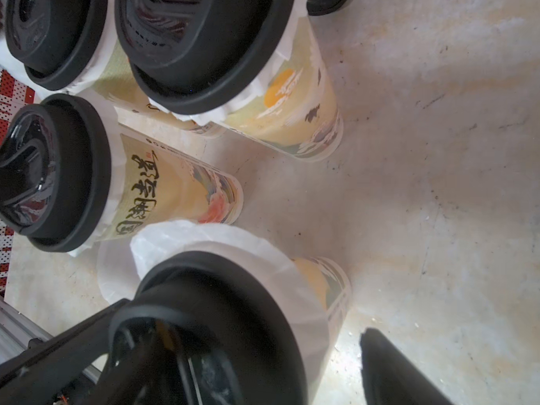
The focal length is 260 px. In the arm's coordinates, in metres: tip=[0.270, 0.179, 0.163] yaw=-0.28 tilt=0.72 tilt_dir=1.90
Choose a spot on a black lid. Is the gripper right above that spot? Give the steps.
Black lid: pixel (50, 171)
Where the gripper would land: (261, 354)
Gap right in the picture ≈ -0.112 m
Gap up in the picture ≈ 0.071 m
Picture right, in the arm's axes = (cos(yaw), sin(yaw)) = (cos(-0.28), sin(-0.28)) = (0.961, -0.276)
Picture up, in the arm's axes = (-sin(yaw), cos(yaw)) = (0.276, 0.961)
Move = gap right · picture right + gap up · picture up = -0.112 · (0.961, -0.276) + 0.071 · (0.276, 0.961) = (-0.088, 0.099) m
Goal = tip + move = (0.270, 0.179) + (-0.088, 0.099) = (0.182, 0.278) m
Length of the move = √((-0.088)² + 0.099²) = 0.132 m
Lined up (within 0.02 m)? 0.132 ≥ 0.02, so no
